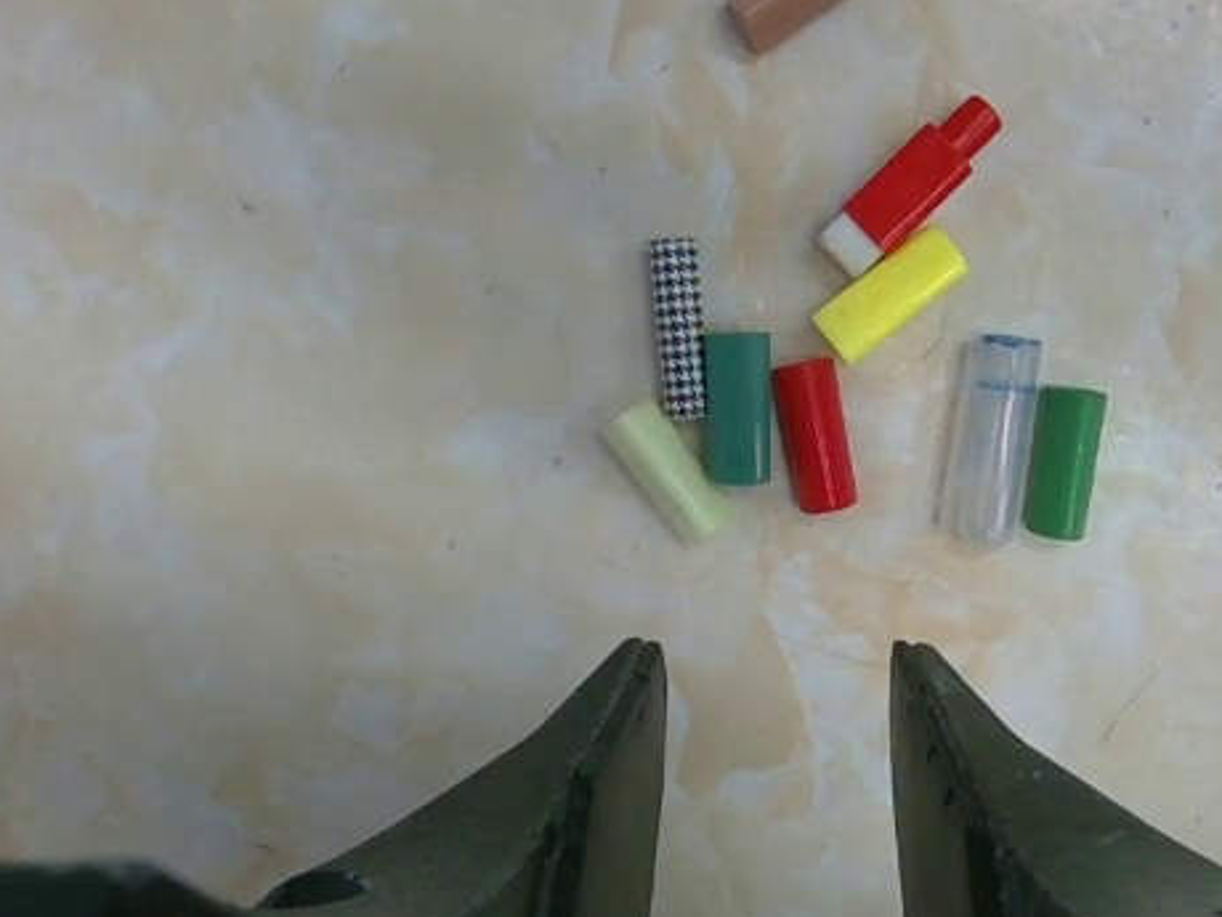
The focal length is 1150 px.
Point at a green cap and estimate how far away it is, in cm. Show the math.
Position in the image: (1066, 434)
Opposite edges: (1050, 538), (1074, 389)
Span in the image = sqrt((1074 - 1050)**2 + (538 - 389)**2) = 151 px
Actual span ~ 3.0 cm
Distance from the camera = focal length * actual span / span in the image = 1150 * 3.0 / 151 = 22.8 cm
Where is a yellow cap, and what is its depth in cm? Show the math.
Position in the image: (917, 275)
Opposite edges: (831, 341), (954, 244)
Span in the image = sqrt((954 - 831)**2 + (341 - 244)**2) = 157 px
Actual span ~ 3.0 cm
Distance from the camera = focal length * actual span / span in the image = 1150 * 3.0 / 157 = 22.0 cm
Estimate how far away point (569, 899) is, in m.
0.08
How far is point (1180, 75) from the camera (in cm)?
22.6
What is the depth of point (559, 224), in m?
0.23
